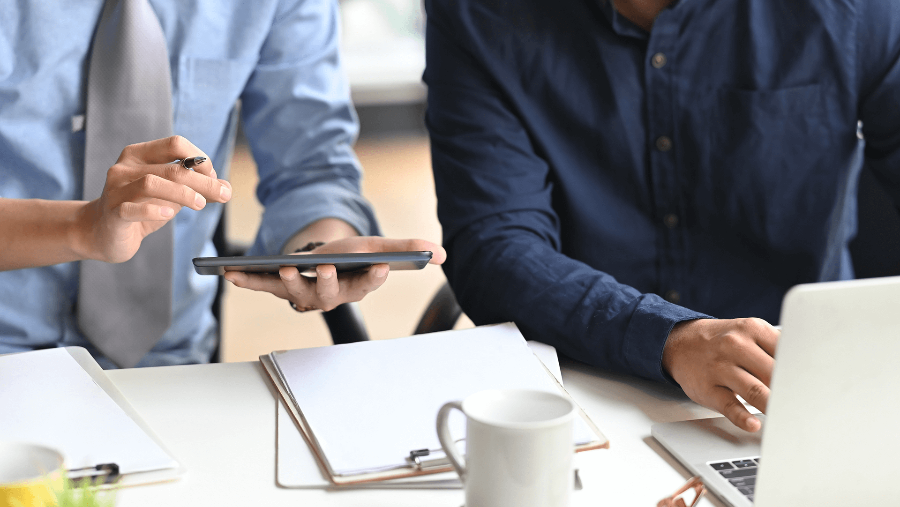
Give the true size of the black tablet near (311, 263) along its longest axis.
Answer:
around 8.7 inches
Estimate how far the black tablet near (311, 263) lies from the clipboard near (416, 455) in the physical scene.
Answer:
Roughly 8.7 inches in a straight line.
